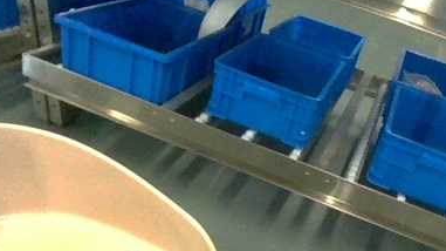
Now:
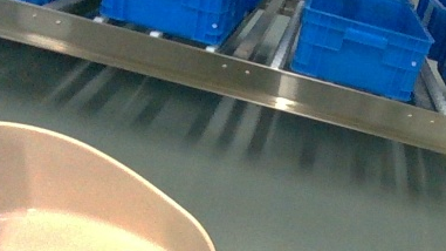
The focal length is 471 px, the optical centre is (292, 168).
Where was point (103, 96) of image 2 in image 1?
[196, 167]
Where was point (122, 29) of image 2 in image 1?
[223, 132]
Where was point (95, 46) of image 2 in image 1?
[199, 142]
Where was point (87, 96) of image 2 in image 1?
[183, 166]
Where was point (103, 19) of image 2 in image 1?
[208, 116]
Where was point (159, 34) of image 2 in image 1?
[254, 135]
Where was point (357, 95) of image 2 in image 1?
[425, 214]
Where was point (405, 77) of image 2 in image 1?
out of view
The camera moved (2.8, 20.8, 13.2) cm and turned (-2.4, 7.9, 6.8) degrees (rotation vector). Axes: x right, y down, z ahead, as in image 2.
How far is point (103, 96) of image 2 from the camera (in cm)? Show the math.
Same point in image 1: (196, 167)
Lens distortion: small
Corrected for the turn = (196, 167) rotated by (2.4, -7.9, -6.8) degrees = (125, 163)
Disparity in y = 163 - 96 = 67 px
Pixels from centre = 163 - 168 = -5 px
Depth = (focal length * move down - pixels from centre * move ahead) / disparity = (471 * 20.8 - (-5) * 13.2) / 67 = (9796.8 - (-66)) / 67 = 9862.8 / 67 = 147.2 cm
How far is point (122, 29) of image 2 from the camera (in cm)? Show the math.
Same point in image 1: (223, 132)
Lens distortion: small
Corrected for the turn = (223, 132) rotated by (2.4, -7.9, -6.8) degrees = (149, 123)
Disparity in y = 123 - 29 = 94 px
Pixels from centre = 123 - 168 = -45 px
Depth = (focal length * move down - pixels from centre * move ahead) / disparity = (471 * 20.8 - (-45) * 13.2) / 94 = (9796.8 - (-594)) / 94 = 10390.8 / 94 = 110.5 cm
